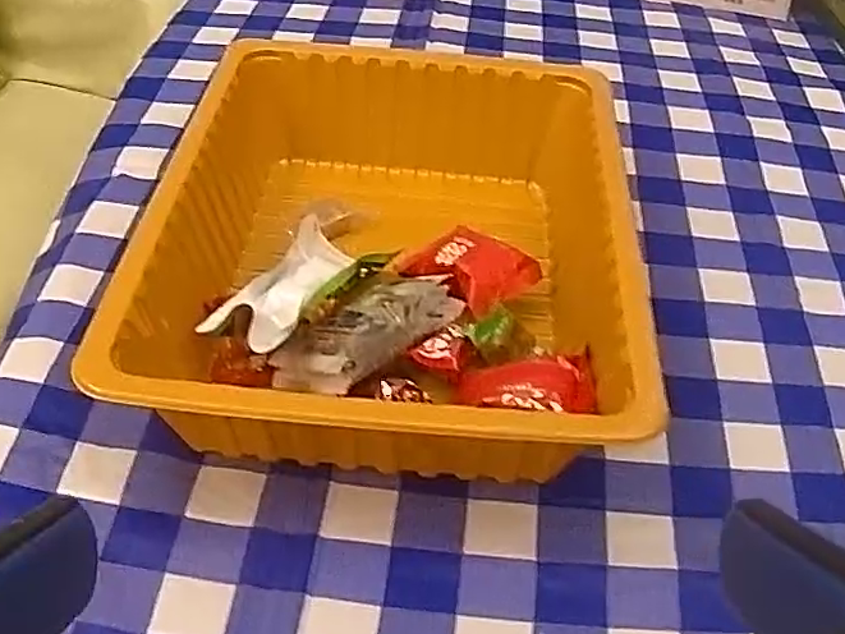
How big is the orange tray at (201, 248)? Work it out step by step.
Real span ≈ 21.5 cm
Edges: (129, 239), (647, 282)
Apparent span = √((647 - 129)² + (282 - 239)²) = 520 px
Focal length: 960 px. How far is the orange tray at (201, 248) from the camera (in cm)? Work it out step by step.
Depth = focal length × real span / apparent span = 960 × 21.5 / 520 = 39.7 cm
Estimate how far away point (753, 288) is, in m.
0.479
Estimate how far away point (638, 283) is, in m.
0.380
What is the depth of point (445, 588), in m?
0.339
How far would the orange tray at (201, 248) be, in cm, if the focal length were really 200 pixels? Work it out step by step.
Depth = focal length × real span / apparent span = 200 × 21.5 / 520 = 8.3 cm
